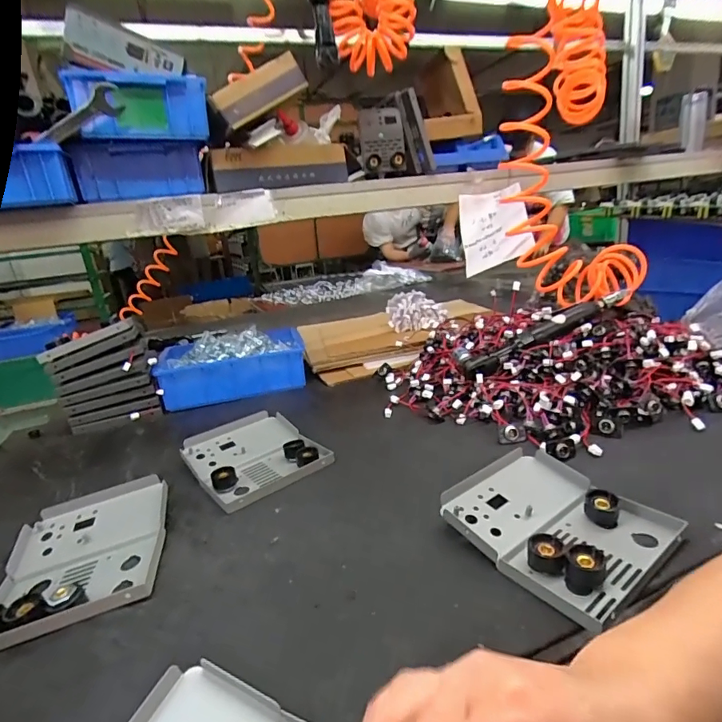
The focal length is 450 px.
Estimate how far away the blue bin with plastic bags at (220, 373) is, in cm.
95.1
